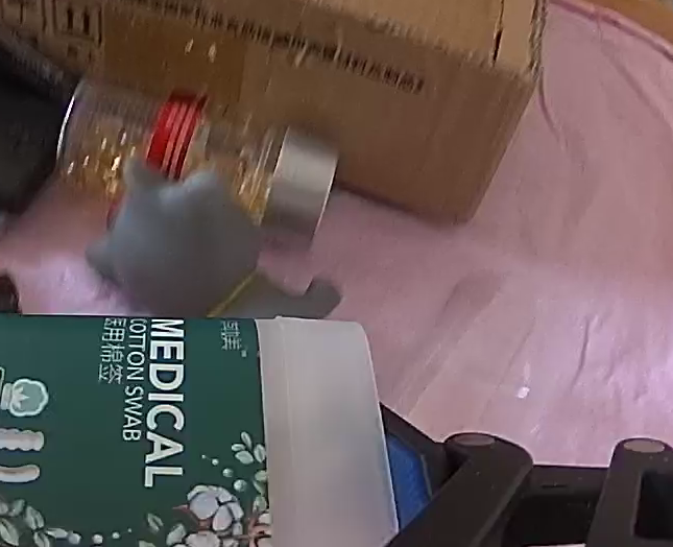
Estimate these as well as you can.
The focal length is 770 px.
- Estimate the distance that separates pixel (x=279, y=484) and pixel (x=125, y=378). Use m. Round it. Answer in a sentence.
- It comes to 0.03 meters.
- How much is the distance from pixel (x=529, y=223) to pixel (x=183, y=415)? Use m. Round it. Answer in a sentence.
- The distance is about 0.24 meters.
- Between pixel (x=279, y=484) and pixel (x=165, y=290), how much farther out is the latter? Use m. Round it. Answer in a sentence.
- It's 0.12 meters deeper.
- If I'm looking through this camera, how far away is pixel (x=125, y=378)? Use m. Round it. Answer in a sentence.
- Pixel (x=125, y=378) sits about 0.11 meters away.
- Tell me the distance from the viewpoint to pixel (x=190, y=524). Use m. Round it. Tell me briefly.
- 0.09 meters.
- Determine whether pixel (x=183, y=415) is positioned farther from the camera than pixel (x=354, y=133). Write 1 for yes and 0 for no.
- 0
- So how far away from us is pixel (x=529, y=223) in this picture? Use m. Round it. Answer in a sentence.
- It's roughly 0.32 meters from the lens.
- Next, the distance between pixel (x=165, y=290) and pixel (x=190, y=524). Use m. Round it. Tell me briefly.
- Somewhere around 0.14 meters.
